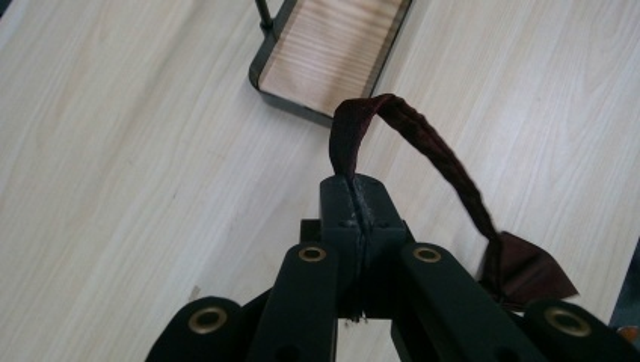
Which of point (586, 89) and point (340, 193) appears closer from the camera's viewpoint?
point (340, 193)

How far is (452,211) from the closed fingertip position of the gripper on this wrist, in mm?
173

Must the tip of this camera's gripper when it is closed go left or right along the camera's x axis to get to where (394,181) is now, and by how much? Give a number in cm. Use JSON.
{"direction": "right", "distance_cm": 5.1}

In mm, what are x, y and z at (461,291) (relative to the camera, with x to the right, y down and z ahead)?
(27, 21, 61)

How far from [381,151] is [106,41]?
0.280m

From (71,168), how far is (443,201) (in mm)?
323

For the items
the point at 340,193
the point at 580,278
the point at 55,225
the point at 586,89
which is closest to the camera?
the point at 340,193

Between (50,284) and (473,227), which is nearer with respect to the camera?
(473,227)

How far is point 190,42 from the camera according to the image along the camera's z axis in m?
0.303

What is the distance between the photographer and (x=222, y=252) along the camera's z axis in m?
0.267

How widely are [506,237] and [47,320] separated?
0.378 m

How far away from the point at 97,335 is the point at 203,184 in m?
0.149

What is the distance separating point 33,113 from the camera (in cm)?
30.5

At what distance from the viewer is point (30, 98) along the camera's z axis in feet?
1.009

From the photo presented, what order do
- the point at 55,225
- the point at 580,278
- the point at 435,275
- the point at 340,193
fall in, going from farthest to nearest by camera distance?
the point at 55,225, the point at 580,278, the point at 340,193, the point at 435,275

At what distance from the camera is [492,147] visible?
263mm

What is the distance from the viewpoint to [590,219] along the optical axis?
24.8 centimetres

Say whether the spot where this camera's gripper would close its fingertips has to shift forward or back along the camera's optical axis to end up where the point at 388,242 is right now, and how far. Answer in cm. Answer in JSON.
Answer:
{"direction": "back", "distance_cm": 3.3}

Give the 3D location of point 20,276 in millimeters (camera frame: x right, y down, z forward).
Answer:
(-258, 82, 280)

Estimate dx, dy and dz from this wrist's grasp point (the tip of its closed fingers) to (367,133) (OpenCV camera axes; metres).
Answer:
(0.030, -0.047, 0.160)

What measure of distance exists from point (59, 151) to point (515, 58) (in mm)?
409

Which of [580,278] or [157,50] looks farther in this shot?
[157,50]

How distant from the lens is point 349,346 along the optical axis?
249 millimetres

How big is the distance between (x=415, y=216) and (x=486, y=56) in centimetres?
15.0

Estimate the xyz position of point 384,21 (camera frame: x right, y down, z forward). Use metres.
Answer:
(0.055, -0.137, 0.280)

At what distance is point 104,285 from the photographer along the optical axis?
272mm

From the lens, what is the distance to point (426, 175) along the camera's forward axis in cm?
26.4
